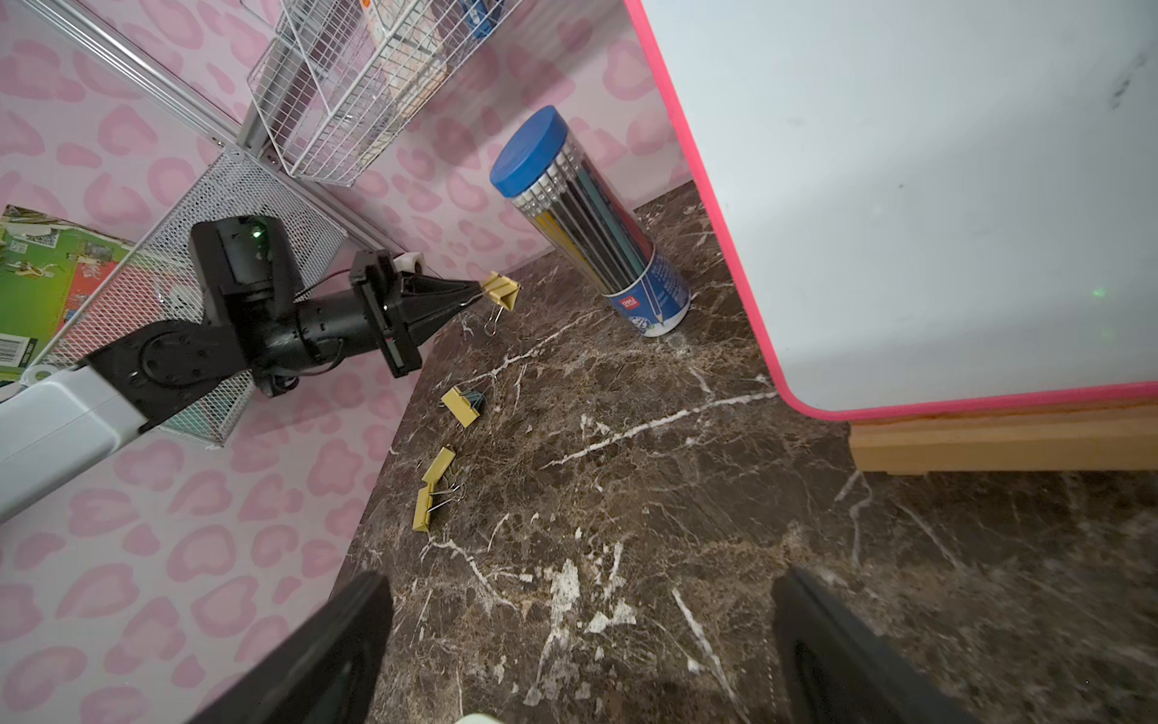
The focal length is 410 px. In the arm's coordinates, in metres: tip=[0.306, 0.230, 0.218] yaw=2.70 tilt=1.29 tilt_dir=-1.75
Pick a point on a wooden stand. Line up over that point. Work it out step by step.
Wooden stand: pixel (947, 441)
Going straight down, the gripper lands at: (832, 682)
Error right in the image: about 0.091 m
Error up in the image: about 0.070 m
Image right, in the arm's axes = (cos(yaw), sin(yaw)) = (cos(2.70), sin(2.70)) = (-0.904, 0.427)
Image up, in the arm's axes = (-sin(yaw), cos(yaw)) = (-0.427, -0.904)
Move = error right * image right + error up * image up = 0.091 * (-0.904, 0.427) + 0.070 * (-0.427, -0.904) = (-0.112, -0.024) m
Goal = tip + move = (0.306, 0.230) + (-0.112, -0.024) = (0.194, 0.206) m
Distance to move = sqrt((-0.112)^2 + (-0.024)^2) = 0.115 m
Lined up before moving (within 0.02 m)? 0.115 >= 0.02, so no
